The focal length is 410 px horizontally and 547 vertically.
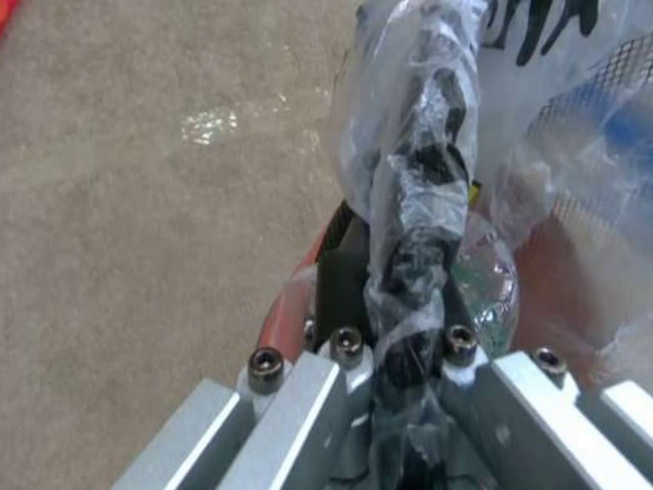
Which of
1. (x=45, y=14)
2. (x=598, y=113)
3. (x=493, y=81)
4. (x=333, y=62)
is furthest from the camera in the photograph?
(x=333, y=62)

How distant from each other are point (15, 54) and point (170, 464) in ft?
1.904

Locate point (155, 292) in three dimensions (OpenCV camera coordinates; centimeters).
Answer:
(-18.8, 3.9, 45.7)

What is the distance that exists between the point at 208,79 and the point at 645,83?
518mm

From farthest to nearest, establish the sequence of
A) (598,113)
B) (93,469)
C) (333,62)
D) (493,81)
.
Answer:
(333,62) > (93,469) > (598,113) > (493,81)

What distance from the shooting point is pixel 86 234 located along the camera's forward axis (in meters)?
0.455

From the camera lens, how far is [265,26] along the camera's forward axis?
630 mm

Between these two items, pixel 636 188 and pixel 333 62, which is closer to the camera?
pixel 636 188

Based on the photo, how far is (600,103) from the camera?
0.527ft

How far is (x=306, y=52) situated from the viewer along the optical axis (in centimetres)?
63.8

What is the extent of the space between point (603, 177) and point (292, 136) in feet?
1.475

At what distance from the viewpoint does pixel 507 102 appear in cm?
13.3

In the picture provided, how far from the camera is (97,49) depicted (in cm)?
53.0

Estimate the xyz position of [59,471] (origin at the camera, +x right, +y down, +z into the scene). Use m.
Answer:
(-0.245, 0.156, 0.382)

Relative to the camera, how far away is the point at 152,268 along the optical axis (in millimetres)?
465

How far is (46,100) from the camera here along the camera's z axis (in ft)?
1.608

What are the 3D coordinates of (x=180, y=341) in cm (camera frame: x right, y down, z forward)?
(-15.7, 7.9, 44.8)

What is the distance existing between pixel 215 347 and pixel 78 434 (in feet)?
0.456

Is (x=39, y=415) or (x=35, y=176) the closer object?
(x=39, y=415)

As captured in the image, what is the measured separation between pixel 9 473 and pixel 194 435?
0.409 metres

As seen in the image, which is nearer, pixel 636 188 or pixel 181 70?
pixel 636 188

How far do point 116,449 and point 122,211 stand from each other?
0.639ft

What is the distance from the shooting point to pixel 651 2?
0.396ft
